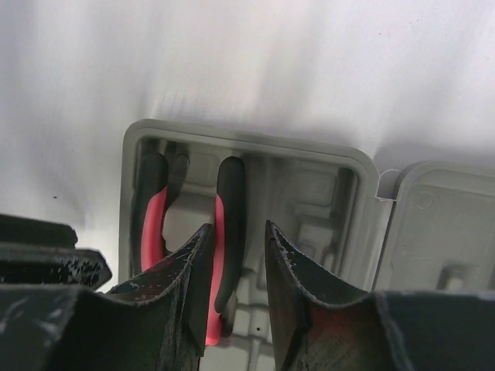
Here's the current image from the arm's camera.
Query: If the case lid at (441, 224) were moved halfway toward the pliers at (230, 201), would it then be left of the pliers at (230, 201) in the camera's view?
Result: no
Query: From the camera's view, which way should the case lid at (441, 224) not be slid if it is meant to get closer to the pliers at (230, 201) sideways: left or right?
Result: right
